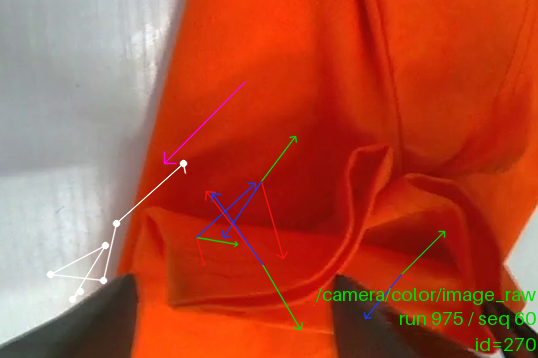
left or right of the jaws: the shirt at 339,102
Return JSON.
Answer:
{"result": "right"}
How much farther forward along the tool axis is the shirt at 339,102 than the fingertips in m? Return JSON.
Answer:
{"result_m": 0.089}
